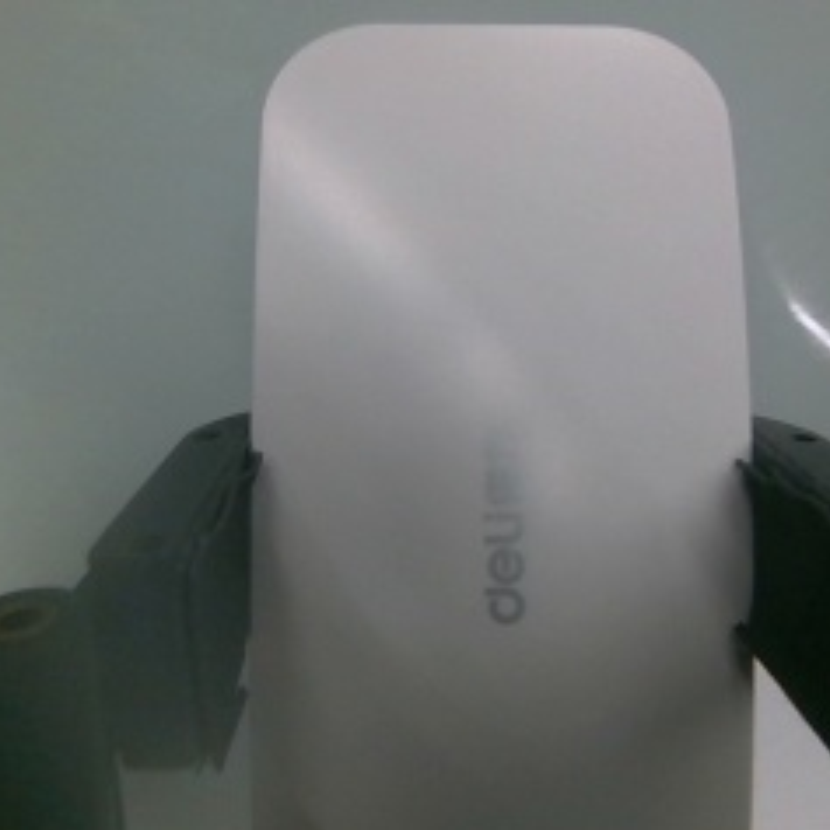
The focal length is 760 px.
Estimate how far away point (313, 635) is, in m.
0.09
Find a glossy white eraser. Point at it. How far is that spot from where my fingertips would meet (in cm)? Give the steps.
Where the fingertips would meet: at (486, 464), depth ≈ 11.2 cm
Glossy white eraser: at (502, 411), depth ≈ 8.7 cm
Ahead = object depth − fingertip depth = 8.7 − 11.2 = -2.5 cm
Right of the fingertips ≈ 0.0 cm
Down from the fingertips ≈ -0.7 cm
Total distance = √(ahead² + right² + down²) = √((-2.5)² + 0.0² + (-0.7)²) = 2.6 cm
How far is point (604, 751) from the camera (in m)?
0.08
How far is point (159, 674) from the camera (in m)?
0.07
